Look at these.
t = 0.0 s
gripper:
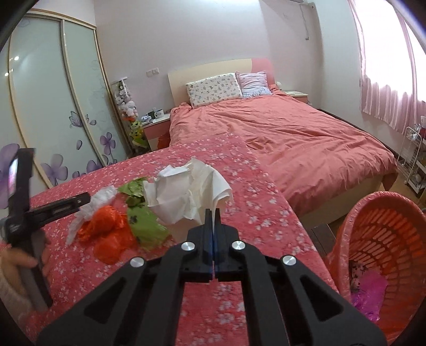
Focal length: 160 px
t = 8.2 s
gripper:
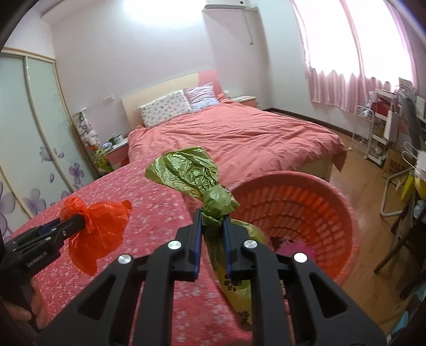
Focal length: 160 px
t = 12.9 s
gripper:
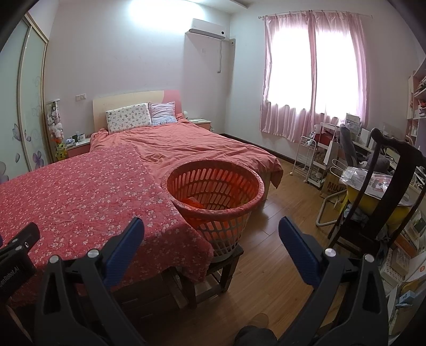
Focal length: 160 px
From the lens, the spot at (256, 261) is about 97.1cm away.
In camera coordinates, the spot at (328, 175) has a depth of 152.9cm.
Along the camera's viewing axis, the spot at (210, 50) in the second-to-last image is 213.4cm out.
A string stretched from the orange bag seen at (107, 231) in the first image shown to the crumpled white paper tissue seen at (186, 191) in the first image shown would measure 17.9cm.
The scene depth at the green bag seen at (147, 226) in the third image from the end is 20.1cm.
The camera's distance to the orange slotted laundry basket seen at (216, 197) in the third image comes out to 61.5cm.
